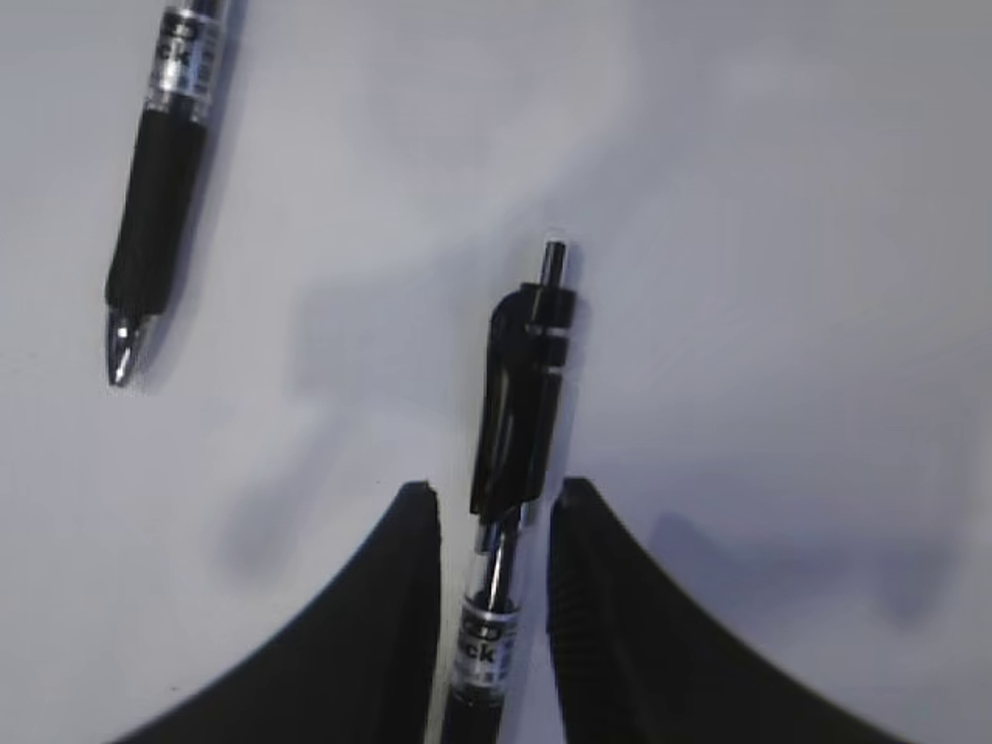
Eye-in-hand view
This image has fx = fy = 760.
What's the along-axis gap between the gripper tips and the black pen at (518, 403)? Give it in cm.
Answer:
Estimated 3.2 centimetres.
